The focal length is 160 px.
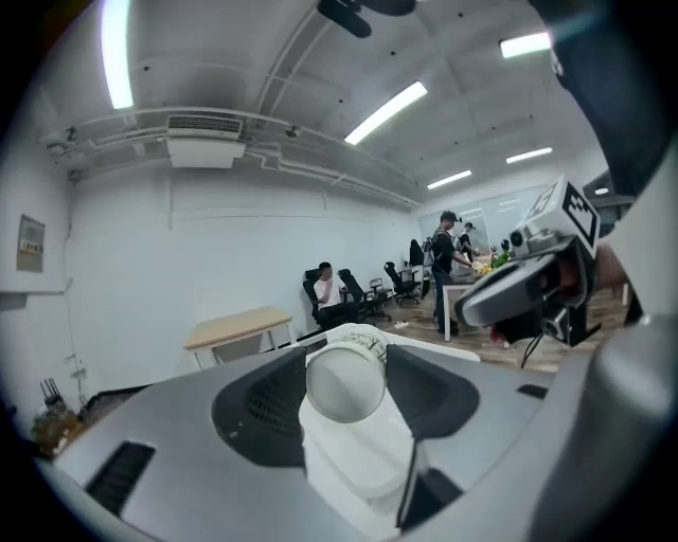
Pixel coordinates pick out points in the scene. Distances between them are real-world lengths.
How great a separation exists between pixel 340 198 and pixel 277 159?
1.649 m

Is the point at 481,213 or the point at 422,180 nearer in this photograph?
the point at 481,213

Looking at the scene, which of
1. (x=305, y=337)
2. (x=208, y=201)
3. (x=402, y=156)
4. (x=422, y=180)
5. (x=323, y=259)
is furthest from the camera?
(x=422, y=180)

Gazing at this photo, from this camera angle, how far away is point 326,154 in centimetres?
265.9

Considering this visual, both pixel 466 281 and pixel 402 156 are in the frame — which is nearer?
pixel 466 281

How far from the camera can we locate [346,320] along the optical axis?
2279 mm

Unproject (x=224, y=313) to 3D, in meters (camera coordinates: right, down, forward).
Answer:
(-1.605, 0.603, 1.856)

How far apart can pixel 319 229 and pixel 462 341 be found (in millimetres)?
2863

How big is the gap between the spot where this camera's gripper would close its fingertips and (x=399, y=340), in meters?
0.264

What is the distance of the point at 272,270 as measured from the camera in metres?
2.360

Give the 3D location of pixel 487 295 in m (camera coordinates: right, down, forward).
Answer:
(0.121, 0.022, 0.105)

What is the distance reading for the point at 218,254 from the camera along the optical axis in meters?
1.875

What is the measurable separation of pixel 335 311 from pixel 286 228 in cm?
157.6

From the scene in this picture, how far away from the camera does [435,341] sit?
1.773m

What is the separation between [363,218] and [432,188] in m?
3.099

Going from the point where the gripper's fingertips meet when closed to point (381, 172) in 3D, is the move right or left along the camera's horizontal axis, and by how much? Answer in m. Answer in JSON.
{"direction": "right", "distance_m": 1.111}

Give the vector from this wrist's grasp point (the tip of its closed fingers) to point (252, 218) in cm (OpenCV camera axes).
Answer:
(-137.2, -83.9, 209.5)

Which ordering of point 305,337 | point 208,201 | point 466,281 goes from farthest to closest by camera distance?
1. point 305,337
2. point 208,201
3. point 466,281

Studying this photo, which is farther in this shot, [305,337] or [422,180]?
[422,180]

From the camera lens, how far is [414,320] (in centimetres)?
257.6

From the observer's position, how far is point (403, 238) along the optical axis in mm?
5003

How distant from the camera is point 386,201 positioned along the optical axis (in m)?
4.619

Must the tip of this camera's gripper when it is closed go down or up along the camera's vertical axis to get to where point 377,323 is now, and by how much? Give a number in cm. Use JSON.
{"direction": "down", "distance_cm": 94.0}

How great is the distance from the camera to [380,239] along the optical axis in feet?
13.667

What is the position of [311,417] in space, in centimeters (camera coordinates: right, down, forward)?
(-7.8, 38.8, 32.7)

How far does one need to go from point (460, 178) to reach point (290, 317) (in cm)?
590.6

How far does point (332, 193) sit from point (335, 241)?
3.613 feet
